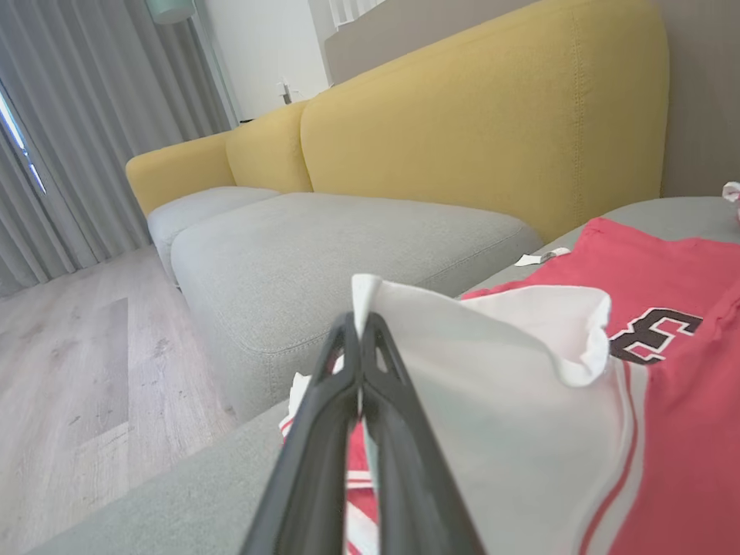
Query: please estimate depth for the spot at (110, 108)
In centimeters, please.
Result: 271.3 centimeters
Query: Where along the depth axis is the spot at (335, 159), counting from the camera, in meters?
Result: 1.267 meters
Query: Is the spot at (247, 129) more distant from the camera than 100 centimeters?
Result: yes
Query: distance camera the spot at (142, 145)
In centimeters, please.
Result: 286.9 centimeters
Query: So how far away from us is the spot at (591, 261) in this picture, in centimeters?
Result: 38.8 centimeters
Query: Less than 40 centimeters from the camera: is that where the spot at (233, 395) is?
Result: no
